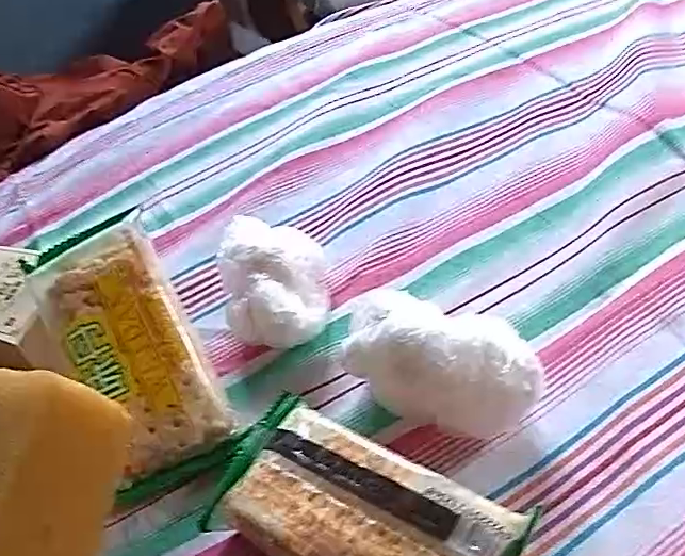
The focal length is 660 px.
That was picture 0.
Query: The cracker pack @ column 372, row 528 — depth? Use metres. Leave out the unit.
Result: 0.188
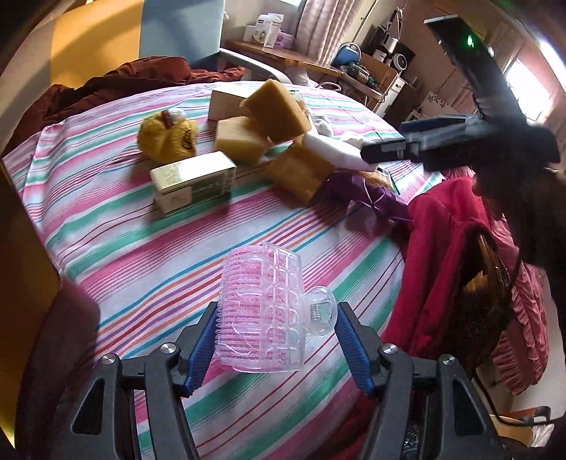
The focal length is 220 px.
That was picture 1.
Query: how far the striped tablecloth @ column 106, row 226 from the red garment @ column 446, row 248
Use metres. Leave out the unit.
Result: 0.339
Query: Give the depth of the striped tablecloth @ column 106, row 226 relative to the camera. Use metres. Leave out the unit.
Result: 0.141
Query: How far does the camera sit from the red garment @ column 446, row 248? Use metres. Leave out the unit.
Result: 0.192
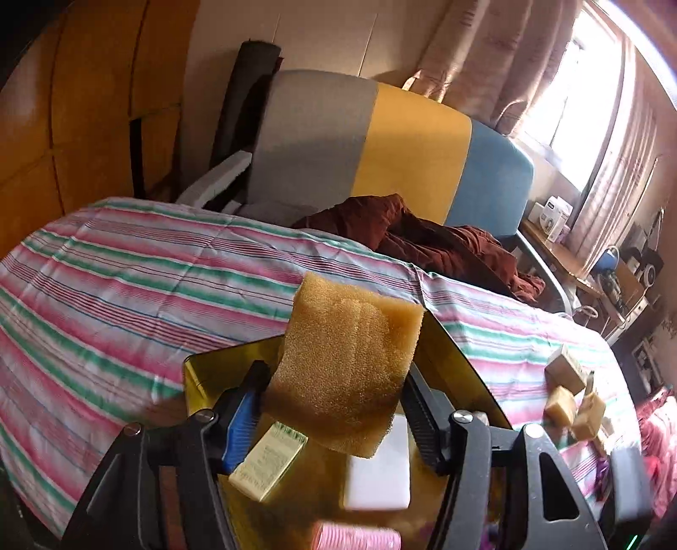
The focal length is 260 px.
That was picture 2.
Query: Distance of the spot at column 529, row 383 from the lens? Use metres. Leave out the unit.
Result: 0.323
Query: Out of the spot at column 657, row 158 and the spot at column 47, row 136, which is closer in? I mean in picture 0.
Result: spot at column 657, row 158
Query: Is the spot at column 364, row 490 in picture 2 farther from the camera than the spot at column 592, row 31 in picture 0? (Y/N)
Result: N
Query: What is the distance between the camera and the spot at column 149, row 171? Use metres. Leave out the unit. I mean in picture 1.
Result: 0.186
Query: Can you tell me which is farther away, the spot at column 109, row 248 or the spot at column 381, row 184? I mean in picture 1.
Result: spot at column 381, row 184
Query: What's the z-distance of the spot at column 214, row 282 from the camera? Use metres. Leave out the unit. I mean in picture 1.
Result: 0.149
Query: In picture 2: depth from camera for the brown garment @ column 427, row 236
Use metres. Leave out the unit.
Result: 0.572
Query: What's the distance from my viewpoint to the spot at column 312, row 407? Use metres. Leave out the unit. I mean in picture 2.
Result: 0.096
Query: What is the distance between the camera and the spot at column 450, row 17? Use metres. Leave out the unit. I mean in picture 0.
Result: 0.479
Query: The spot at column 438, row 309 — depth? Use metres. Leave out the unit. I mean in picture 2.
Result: 0.402
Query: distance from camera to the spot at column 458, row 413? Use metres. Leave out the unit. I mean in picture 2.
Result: 0.071
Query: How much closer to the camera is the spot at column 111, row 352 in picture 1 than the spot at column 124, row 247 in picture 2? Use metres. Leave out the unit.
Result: 0.235
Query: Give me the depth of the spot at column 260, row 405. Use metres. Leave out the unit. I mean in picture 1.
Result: 0.114
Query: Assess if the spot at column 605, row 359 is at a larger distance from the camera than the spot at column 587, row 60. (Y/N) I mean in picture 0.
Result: N
